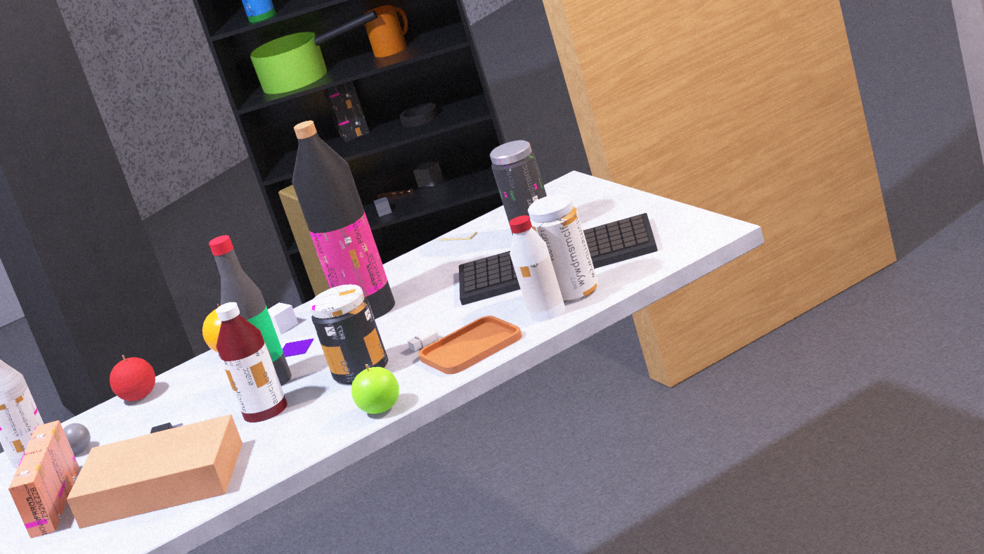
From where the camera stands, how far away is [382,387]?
97.18 inches

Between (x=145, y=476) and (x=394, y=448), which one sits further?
(x=394, y=448)

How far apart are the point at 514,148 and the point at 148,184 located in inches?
127.15

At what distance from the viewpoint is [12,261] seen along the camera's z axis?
438.9cm

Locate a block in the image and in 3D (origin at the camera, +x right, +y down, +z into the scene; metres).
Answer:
[282, 317], at (-0.322, 0.062, 2.851)

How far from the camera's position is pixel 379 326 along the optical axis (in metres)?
2.771

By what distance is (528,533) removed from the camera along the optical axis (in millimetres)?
3459

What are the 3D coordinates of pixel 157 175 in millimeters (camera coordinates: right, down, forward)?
(-1065, -324, 5907)

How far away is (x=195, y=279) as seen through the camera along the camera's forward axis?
5239 mm

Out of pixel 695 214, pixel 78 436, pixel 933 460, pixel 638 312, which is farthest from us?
pixel 638 312

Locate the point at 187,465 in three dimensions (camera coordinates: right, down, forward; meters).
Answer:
(-0.397, 0.245, 2.413)

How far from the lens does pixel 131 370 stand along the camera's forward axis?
274.6cm

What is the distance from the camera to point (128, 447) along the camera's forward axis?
251.5 centimetres

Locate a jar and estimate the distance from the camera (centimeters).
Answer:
[565, 245], 261.2 centimeters

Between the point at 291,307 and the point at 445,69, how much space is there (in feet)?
6.444

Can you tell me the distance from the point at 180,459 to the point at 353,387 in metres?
0.247

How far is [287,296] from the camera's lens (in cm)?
491.6

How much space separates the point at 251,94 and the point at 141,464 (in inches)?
88.38

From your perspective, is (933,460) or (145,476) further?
(933,460)
